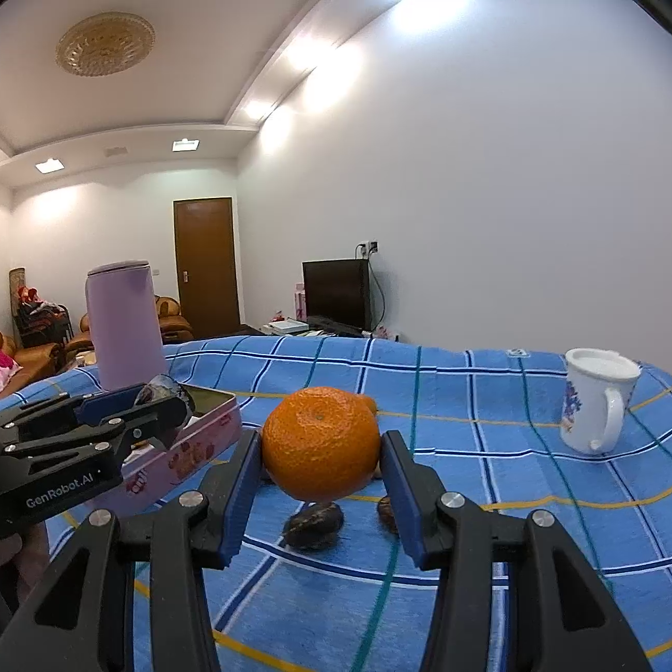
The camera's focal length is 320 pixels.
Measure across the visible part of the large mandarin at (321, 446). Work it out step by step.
Real size ≈ 4.4 cm
Opposite edges: (321, 386), (321, 503)
Size in pixels = 503 - 386 = 117 px
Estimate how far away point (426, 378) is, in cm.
41.5
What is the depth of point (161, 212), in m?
3.765
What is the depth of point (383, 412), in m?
0.393
